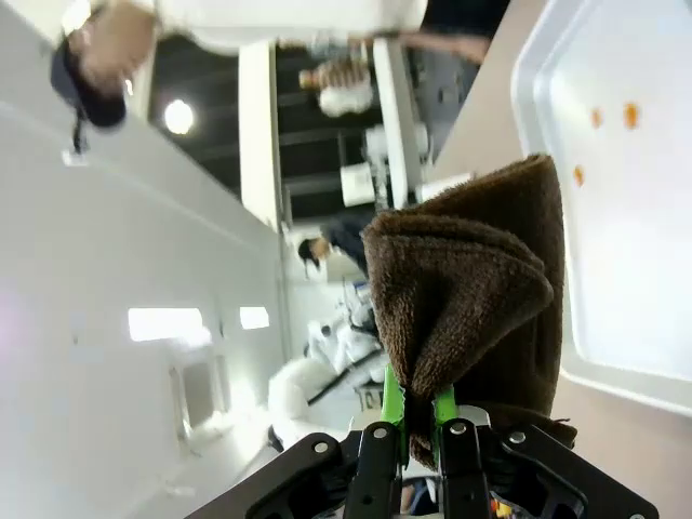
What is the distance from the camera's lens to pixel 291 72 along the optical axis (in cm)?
613.0

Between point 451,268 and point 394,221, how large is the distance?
22 millimetres

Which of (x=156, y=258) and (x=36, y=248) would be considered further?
(x=156, y=258)

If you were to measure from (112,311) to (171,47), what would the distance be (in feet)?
17.55

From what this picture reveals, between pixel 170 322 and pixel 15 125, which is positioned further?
pixel 170 322

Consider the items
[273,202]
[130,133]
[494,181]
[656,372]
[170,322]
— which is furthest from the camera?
[273,202]

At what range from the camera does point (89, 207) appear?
1934mm

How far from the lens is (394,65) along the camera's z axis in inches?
78.41

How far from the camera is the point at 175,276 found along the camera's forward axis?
2.93 meters

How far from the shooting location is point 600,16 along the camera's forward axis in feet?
0.76

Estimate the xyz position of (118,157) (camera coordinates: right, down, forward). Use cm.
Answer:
(-146.1, -75.1, 224.6)

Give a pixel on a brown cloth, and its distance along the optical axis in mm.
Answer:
(465, 293), 114 mm

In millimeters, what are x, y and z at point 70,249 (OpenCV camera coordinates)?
(-1430, -117, 1758)

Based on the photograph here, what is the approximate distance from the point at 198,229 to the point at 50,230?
184.2cm

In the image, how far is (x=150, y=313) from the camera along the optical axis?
2.50 metres

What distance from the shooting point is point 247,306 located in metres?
4.48

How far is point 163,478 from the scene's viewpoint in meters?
2.22

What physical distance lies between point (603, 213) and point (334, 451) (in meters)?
0.34
